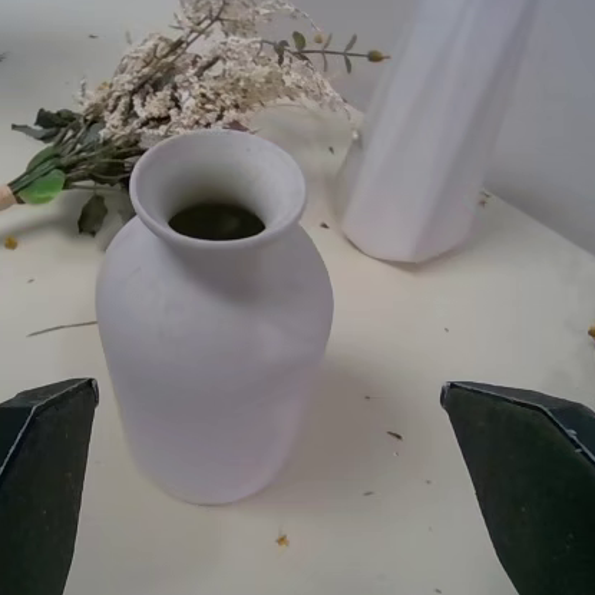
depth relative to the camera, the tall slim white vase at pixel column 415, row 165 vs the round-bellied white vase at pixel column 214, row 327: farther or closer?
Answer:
farther
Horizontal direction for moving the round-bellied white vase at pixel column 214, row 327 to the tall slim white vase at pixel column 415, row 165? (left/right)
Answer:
right
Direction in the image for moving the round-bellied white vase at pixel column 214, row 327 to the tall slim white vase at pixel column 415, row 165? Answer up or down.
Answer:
up
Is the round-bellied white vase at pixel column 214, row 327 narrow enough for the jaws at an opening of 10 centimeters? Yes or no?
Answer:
Yes.
